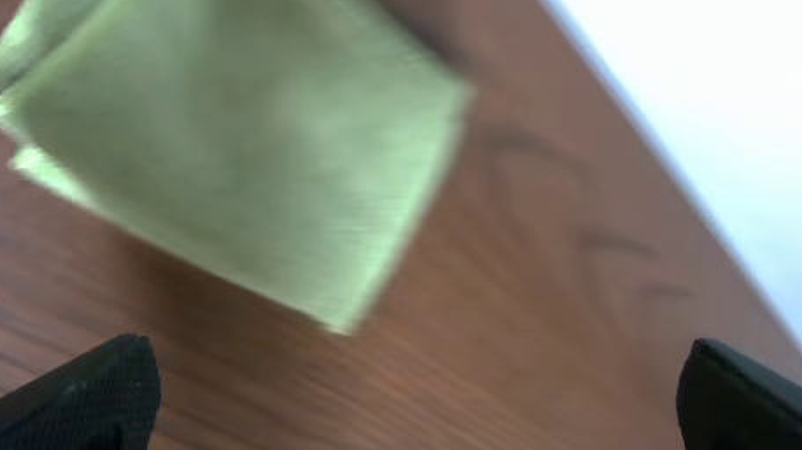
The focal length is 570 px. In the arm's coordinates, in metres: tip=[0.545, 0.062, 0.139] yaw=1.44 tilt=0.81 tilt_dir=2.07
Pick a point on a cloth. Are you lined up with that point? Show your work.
Cloth: at (223, 104)
Going straight down, the gripper lands at: (151, 247)
Offset right in the picture: about 0.021 m
Offset up in the picture: about 0.053 m
Picture right, in the arm's axes = (cos(yaw), sin(yaw)) = (cos(1.44), sin(1.44)) = (0.130, 0.991)
Picture up, in the arm's axes = (-sin(yaw), cos(yaw)) = (-0.991, 0.130)
Move = offset right * picture right + offset up * picture up = 0.021 * (0.130, 0.991) + 0.053 * (-0.991, 0.130) = (-0.050, 0.028) m
Goal = tip + move = (0.545, 0.062) + (-0.050, 0.028) = (0.495, 0.090) m
Length of the move = sqrt((-0.050)^2 + 0.028^2) = 0.057 m
Lined up (within 0.02 m)? 0.057 >= 0.02, so no
